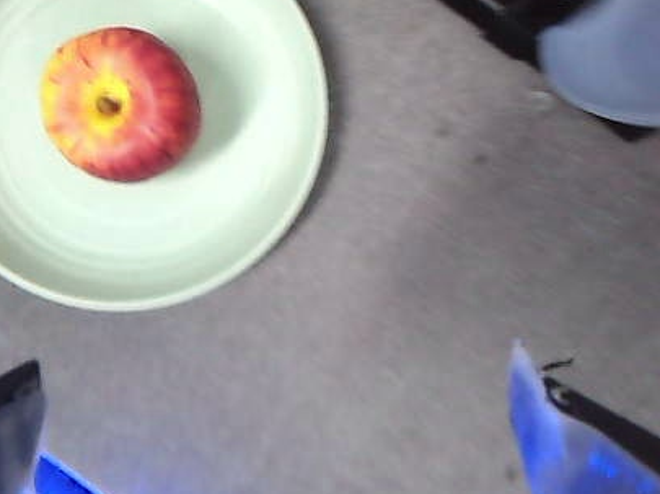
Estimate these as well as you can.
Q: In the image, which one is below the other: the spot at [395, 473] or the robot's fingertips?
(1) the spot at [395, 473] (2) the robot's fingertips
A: (1)
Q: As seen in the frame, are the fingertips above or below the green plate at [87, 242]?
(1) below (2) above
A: (1)
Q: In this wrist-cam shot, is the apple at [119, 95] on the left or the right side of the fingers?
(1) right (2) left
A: (2)
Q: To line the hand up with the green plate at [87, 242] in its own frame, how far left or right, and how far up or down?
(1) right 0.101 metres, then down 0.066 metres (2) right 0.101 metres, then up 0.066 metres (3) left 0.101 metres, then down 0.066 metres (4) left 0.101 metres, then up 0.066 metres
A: (3)
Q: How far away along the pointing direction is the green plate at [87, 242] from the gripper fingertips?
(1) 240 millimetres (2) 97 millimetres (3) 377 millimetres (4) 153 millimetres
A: (1)
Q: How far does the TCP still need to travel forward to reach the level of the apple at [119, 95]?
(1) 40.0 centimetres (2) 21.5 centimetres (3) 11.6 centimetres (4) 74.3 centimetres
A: (2)
